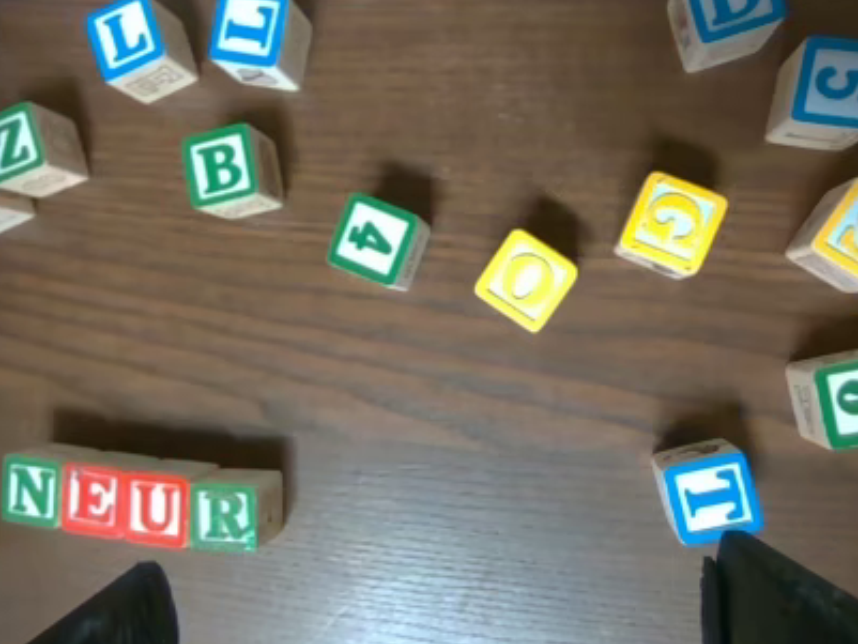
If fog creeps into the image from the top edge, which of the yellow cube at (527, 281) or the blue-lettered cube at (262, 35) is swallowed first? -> the blue-lettered cube
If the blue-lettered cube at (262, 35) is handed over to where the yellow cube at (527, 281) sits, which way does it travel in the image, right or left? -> right
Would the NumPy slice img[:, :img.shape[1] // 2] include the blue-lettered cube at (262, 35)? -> yes
